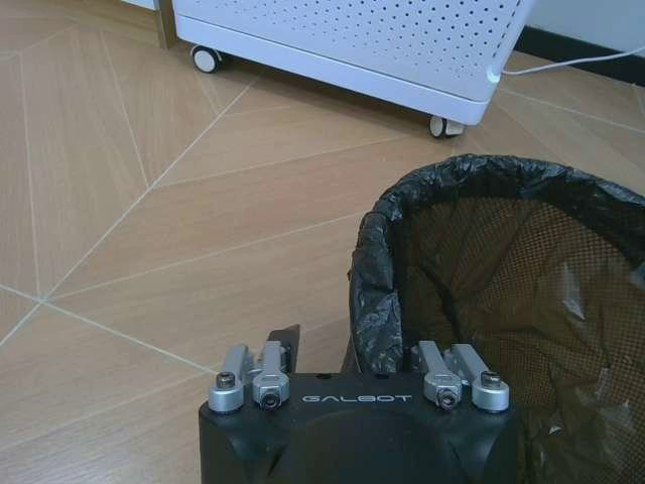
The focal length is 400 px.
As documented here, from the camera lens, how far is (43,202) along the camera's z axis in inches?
20.52

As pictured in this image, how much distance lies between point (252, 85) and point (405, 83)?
0.298m

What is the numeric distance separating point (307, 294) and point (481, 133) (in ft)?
1.661

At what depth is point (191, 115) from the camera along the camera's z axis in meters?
0.679

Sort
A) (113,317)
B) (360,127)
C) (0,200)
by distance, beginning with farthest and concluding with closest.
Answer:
1. (360,127)
2. (0,200)
3. (113,317)

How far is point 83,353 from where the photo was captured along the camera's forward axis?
40.6 centimetres

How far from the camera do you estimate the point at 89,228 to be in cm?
50.4

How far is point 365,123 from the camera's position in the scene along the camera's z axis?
725 mm

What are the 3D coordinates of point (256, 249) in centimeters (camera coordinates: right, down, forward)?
(-8.8, 0.2, 51.8)

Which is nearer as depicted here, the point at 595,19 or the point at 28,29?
the point at 28,29

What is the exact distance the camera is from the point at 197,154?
0.619m

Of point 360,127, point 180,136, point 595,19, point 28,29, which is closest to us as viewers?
point 180,136

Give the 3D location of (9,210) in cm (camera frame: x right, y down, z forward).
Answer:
(-40.4, -4.9, 50.6)

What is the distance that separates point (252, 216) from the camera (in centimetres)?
55.4

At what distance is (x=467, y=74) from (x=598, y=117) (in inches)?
18.28

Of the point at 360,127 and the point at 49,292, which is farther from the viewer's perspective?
the point at 360,127

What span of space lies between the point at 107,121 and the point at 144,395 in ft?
1.530

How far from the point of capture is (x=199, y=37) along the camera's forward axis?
0.705m

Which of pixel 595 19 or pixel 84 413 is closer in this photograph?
pixel 84 413

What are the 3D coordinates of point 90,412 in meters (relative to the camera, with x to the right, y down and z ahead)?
(-0.221, 0.156, 0.372)

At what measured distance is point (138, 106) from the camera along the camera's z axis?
2.216 ft

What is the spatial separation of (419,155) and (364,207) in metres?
0.176

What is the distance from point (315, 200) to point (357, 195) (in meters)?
0.066
